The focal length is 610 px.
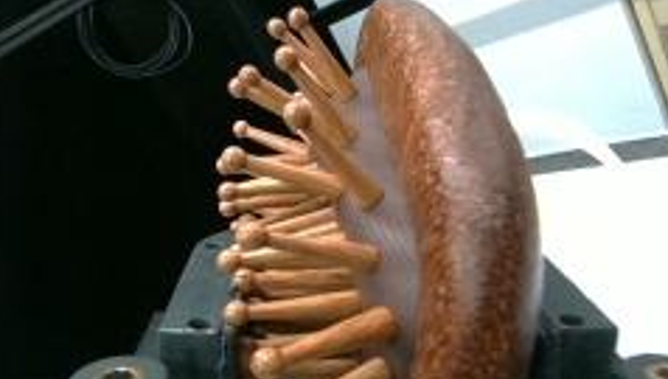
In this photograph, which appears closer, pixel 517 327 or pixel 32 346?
pixel 517 327

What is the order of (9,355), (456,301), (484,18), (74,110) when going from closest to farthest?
1. (456,301)
2. (9,355)
3. (74,110)
4. (484,18)

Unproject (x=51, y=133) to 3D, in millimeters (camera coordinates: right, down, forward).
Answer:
(-616, -122, 1313)

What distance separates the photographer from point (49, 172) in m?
1.305

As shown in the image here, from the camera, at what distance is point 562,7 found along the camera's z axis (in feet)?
4.516

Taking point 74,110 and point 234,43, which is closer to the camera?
point 74,110

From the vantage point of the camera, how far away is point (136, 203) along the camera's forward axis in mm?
1439

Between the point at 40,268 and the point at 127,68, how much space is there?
0.501m

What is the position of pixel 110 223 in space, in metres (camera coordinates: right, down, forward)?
(-0.521, 0.079, 1.395)

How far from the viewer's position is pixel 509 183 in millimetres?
69

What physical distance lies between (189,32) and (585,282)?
1.321 m

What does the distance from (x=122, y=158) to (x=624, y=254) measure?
4.121ft

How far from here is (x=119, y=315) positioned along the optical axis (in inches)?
54.80

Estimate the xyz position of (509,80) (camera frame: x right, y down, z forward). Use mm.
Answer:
(429, -266, 1549)

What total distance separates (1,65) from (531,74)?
1.189 metres

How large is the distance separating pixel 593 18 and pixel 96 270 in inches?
48.27

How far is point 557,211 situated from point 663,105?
1117 mm

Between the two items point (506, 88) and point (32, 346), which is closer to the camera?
point (32, 346)

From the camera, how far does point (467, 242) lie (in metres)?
0.066

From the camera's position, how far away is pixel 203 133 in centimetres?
154.9

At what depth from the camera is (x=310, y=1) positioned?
1499 millimetres

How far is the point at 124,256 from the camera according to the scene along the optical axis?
1413 mm

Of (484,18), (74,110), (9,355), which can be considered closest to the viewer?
(9,355)
